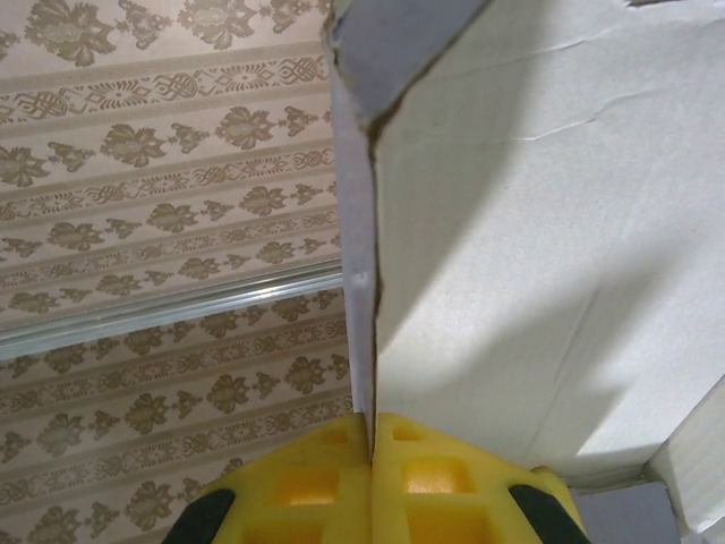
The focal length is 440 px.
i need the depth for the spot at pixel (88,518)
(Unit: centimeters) 65.8 centimetres
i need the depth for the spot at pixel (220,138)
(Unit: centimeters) 55.5 centimetres
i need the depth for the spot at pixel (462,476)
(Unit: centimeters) 7.0 centimetres
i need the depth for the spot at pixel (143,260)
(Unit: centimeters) 71.5 centimetres
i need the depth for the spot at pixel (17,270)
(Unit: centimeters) 65.2 centimetres
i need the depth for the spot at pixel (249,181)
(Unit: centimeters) 63.2 centimetres
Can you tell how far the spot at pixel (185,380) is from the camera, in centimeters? 76.8 centimetres
